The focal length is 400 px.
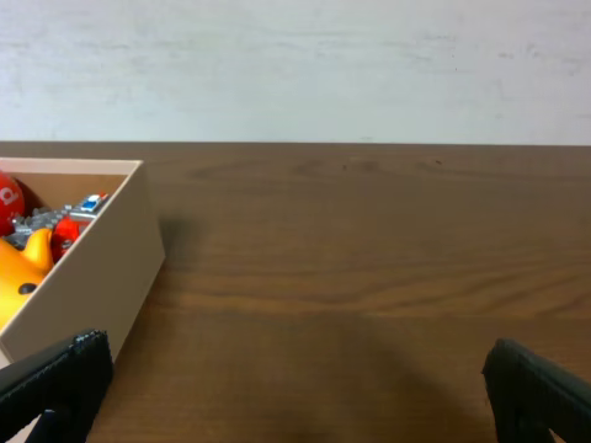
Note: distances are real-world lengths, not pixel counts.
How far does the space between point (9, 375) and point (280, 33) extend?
531 millimetres

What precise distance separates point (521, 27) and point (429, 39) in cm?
11.8

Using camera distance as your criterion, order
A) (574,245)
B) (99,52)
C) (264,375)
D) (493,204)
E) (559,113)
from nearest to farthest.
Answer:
(264,375) < (574,245) < (493,204) < (99,52) < (559,113)

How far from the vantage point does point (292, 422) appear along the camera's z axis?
0.824 ft

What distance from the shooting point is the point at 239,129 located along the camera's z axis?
0.603m

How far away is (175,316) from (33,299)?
12.9 centimetres

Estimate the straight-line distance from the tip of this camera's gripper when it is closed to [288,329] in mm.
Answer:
224

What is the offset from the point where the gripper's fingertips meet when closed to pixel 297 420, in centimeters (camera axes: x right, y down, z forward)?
(0.2, 9.1, 15.7)

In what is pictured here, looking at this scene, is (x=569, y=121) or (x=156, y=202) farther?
(x=569, y=121)

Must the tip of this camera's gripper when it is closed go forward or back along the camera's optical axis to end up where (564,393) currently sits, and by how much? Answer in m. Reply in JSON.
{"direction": "back", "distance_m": 0.025}

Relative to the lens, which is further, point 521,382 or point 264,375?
point 264,375

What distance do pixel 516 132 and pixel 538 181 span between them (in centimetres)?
12.2

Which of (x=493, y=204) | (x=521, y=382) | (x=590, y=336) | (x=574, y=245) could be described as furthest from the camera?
(x=493, y=204)

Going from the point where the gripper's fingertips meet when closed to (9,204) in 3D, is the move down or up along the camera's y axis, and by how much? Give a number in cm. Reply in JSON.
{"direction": "up", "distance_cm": 4.8}

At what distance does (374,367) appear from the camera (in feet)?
0.933

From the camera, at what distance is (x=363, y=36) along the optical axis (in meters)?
0.523

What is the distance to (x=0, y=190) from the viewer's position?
315mm

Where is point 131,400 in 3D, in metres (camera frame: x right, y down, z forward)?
(-0.109, 0.119, 0.263)

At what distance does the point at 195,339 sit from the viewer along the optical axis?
12.01 inches

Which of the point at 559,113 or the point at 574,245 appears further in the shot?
the point at 559,113

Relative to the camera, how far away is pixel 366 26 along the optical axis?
1.695 ft

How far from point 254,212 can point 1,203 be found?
0.232m

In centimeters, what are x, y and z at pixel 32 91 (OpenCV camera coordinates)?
(-38.4, -19.0, 57.6)

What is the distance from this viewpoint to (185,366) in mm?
285

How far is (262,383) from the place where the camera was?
27.4 centimetres

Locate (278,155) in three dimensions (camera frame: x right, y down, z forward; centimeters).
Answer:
(-2.4, -9.4, 57.0)

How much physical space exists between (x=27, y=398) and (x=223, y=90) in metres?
0.548
